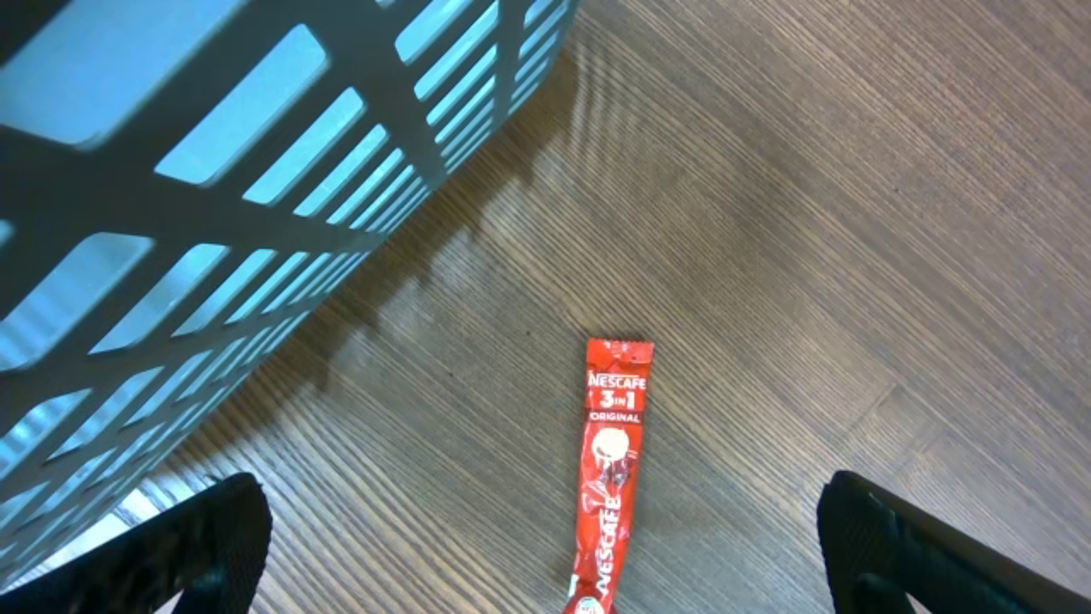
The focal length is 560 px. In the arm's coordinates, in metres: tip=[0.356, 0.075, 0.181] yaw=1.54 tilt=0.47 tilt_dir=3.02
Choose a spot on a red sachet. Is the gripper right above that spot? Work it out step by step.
Red sachet: pixel (619, 359)
Going straight down, the gripper lands at: (527, 375)
Offset right in the image ≈ 0.047 m
Offset up in the image ≈ 0.009 m
Image right, in the arm's axes = (cos(yaw), sin(yaw)) = (cos(1.54), sin(1.54)) = (0.031, 1.000)
Image up, in the arm's axes = (-sin(yaw), cos(yaw)) = (-1.000, 0.031)
Move = offset right · image right + offset up · image up = 0.047 · (0.031, 1.000) + 0.009 · (-1.000, 0.031) = (-0.008, 0.047) m
Goal = tip + move = (0.356, 0.075) + (-0.008, 0.047) = (0.348, 0.122) m
Length of the move = √((-0.008)² + 0.047²) = 0.048 m
Lined up (within 0.02 m)? 0.048 ≥ 0.02, so no
